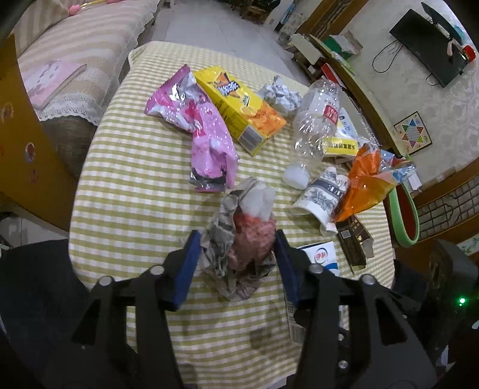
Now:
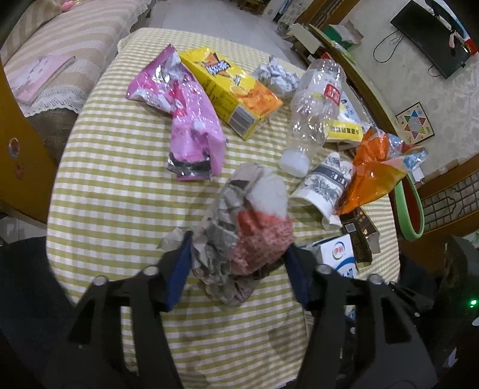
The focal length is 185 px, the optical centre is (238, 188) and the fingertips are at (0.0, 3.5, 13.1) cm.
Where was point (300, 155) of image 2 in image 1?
[301, 170]
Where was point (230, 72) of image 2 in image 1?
[240, 92]
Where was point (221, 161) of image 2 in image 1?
[234, 176]
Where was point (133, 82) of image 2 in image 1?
[152, 98]
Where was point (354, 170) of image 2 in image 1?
[349, 183]
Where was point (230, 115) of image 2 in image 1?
[241, 133]
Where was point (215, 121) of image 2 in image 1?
[229, 140]
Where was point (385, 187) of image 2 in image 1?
[376, 198]
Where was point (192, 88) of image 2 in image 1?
[208, 109]
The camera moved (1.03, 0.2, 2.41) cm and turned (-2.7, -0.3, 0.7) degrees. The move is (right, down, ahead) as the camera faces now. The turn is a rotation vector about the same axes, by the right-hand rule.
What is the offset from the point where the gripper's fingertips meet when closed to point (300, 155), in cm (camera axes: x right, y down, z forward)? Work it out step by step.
Match in image 1: (301, 170)
Lens distortion: small
Without the rotation = (301, 170) rotated by (2.7, 0.3, -0.7) degrees = (302, 160)
Shift in y = 160 − 155 = 5 px, too small to triangulate
Estimated depth ≈ 18.2 cm
Right of the camera ≈ 6.4 cm
Down from the camera ≈ -3.5 cm
From the fingertips = (right, down, depth) − fingertips = (6.4, -3.5, 18.2) − (0.0, 3.5, 13.1) = (6.4, -7.0, 5.1) cm
If I closed now, would that point be between the fingertips? no
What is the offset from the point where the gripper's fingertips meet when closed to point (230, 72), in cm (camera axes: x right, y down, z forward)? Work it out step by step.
Match in image 1: (240, 92)
Lens distortion: large, but it mostly cancels out here
Without the rotation = (240, 92) rotated by (2.7, 0.3, -0.7) degrees = (240, 81)
Shift in x = 240 − 230 = 10 px
Pixels from centre = 240 − 238 = 2 px
Depth = (focal length × move right − pixels from centre × move ahead) ÷ shift = (185 × 1.03 − 2 × 2.41) ÷ 10 = (190.55 − 4.82) ÷ 10 = 185.73 ÷ 10 = 18.6 cm
Right of the camera ≈ -0.9 cm
Down from the camera ≈ -13.7 cm
From the fingertips = (right, down, depth) − fingertips = (-0.9, -13.7, 18.6) − (0.0, 3.5, 13.1) = (-0.9, -17.2, 5.5) cm
If I closed now, would that point be between the fingertips? no
